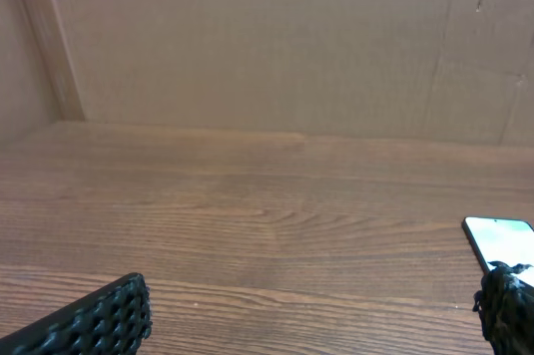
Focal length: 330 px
Query: From the jaws, how far left or right is the phone, in millimeters?
Result: Right by 218 mm.
Query: What forward distance along the approach axis separates the fingertips from the phone, in millimeters?
Result: 214 mm.
